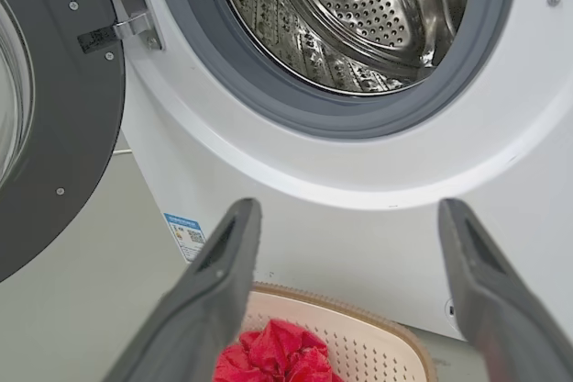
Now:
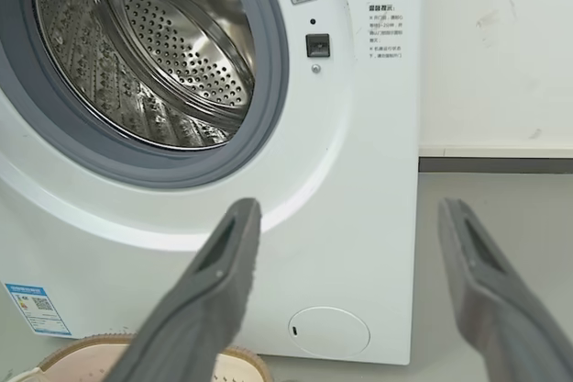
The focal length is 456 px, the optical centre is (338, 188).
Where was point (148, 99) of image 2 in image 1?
[304, 35]
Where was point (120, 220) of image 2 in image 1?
[279, 167]
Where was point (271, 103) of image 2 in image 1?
[481, 42]
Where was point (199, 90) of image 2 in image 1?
[357, 27]
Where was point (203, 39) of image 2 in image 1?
out of view
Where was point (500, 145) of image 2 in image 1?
out of view
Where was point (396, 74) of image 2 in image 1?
out of view
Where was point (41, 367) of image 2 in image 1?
hidden
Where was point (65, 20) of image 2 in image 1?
out of view
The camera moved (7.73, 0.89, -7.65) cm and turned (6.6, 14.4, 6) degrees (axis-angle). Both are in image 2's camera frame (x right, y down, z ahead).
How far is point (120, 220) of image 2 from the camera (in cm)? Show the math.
Match in image 1: (279, 167)
Lens distortion: small
Corrected for the turn = (279, 167) rotated by (-6.6, -14.4, -6) degrees = (156, 233)
Parallax in x = 156 - 120 = 36 px
Pixels from centre = 156 - 338 = -182 px
Depth = (focal length * move right - pixels from centre * move ahead) / parallax = (456 * 7.73 - (-182) * (-7.65)) / 36 = (3524.88 - 1392.3) / 36 = 2132.58 / 36 = 59.2 cm
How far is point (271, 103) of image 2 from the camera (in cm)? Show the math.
Match in image 1: (481, 42)
Lens distortion: small
Corrected for the turn = (481, 42) rotated by (-6.6, -14.4, -6) degrees = (348, 96)
Parallax in x = 348 - 271 = 77 px
Pixels from centre = 348 - 338 = 10 px
Depth = (focal length * move right - pixels from centre * move ahead) / parallax = (456 * 7.73 - 10 * (-7.65)) / 77 = (3524.88 - (-76.5)) / 77 = 3601.38 / 77 = 46.8 cm
